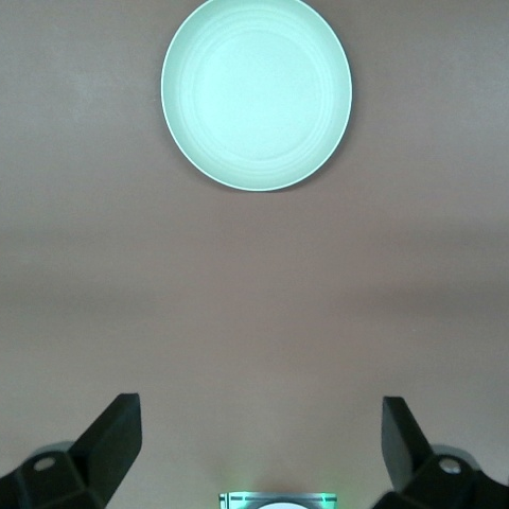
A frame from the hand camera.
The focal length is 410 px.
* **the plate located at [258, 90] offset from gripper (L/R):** 2.8 centimeters left.
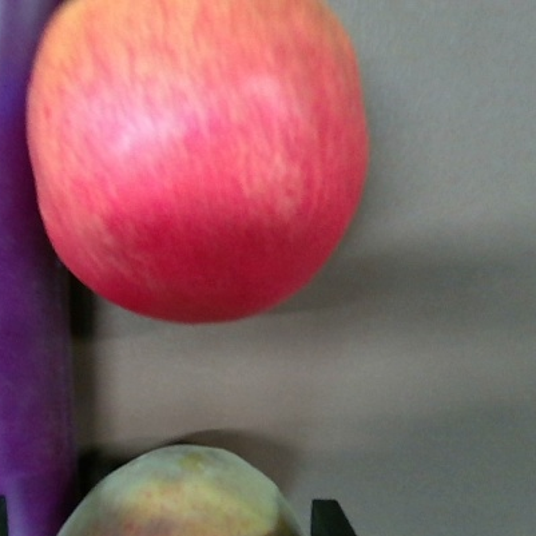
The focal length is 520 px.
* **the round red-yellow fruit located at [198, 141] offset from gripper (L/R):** 1.0 centimeters right.
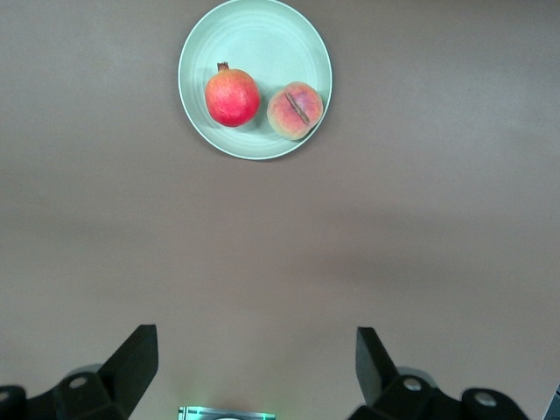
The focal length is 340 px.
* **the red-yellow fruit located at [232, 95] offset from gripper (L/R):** 5.3 centimeters left.
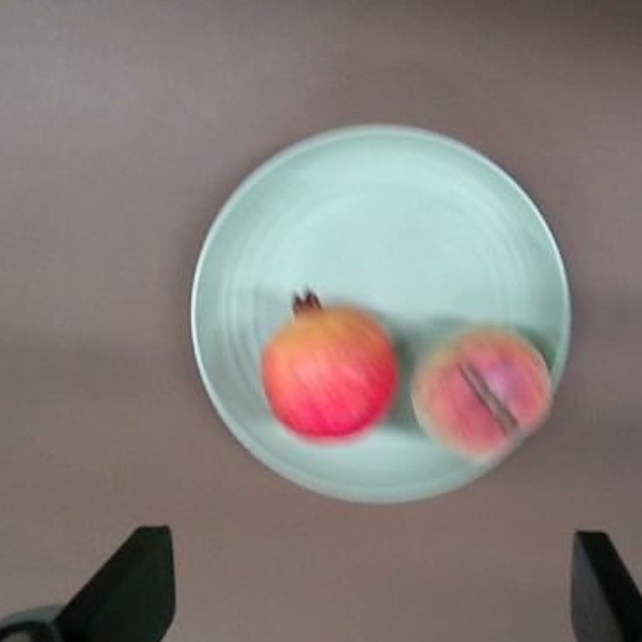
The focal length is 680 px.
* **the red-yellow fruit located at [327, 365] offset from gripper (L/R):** 3.8 centimeters left.
